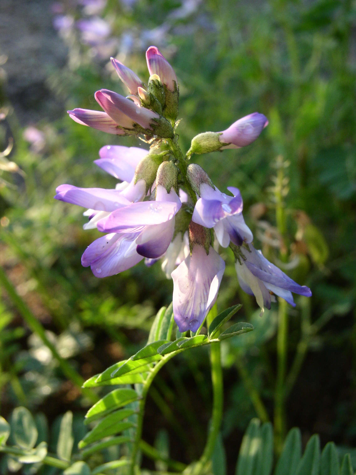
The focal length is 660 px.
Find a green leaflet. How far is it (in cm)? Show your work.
Pixel: (108, 427)
Endpoints: (78, 445), (134, 411)
Span in the image = √((134 - 78)² + (445 - 411)²) = 66 px
Physical span ≈ 1.1 cm
Distance = focal length × physical span / span in the image = 660 × 1.1 / 66 = 11.0 cm
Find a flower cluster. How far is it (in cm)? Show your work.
Pixel: (169, 198)
Endpoints: (112, 58), (261, 307)
Span in the image = √((261 - 112)² + (307 - 58)²) = 290 px
Physical span ≈ 4.4 cm
Distance = focal length × physical span / span in the image = 660 × 4.4 / 290 = 10.0 cm
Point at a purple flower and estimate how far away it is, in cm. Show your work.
Pixel: (196, 287)
Endpoints: (182, 331), (210, 247)
Span in the image = √((210 - 182)² + (331 - 247)²) = 89 px
Physical span ≈ 1.3 cm
Distance = focal length × physical span / span in the image = 660 × 1.3 / 89 = 9.6 cm
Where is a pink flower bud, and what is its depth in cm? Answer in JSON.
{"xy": [243, 131], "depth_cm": 10.3}
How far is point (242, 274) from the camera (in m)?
0.101
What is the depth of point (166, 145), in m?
0.106
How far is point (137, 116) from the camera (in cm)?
9.8
